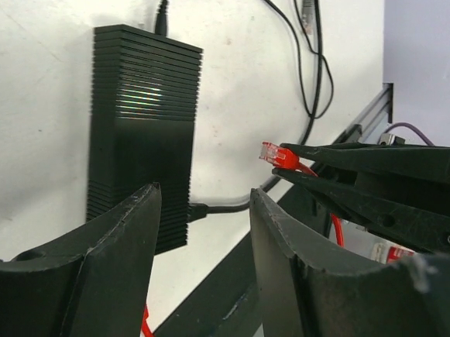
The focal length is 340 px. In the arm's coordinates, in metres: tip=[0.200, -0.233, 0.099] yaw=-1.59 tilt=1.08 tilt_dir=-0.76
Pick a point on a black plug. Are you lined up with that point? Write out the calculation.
Black plug: at (160, 18)
Spot straight below the gripper: (116, 172)
Gap right in the image ≈ 0.042 m
Gap up in the image ≈ 0.091 m
Image right, in the arm's axes = (cos(yaw), sin(yaw)) = (cos(-1.59), sin(-1.59)) = (-0.019, -1.000)
Image up, in the arm's axes = (-sin(yaw), cos(yaw)) = (1.000, -0.019)
Move = gap right × image right + gap up × image up = 0.042 × (-0.019, -1.000) + 0.091 × (1.000, -0.019) = (0.090, -0.044) m
Target = tip + move = (0.200, -0.233) + (0.090, -0.044) = (0.290, -0.277) m
Length of the move = √(0.090² + (-0.044)²) = 0.100 m
Lined up (within 0.02 m)? 0.100 ≥ 0.02, so no
